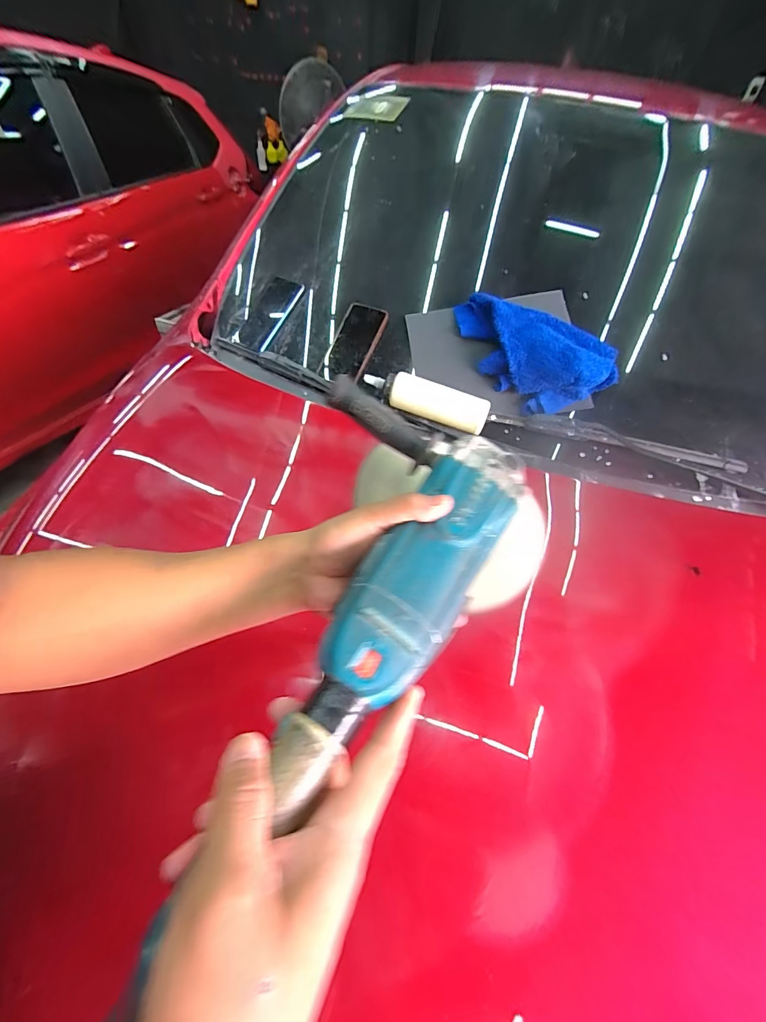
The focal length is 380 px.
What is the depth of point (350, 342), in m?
0.673
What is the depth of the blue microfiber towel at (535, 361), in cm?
62.7
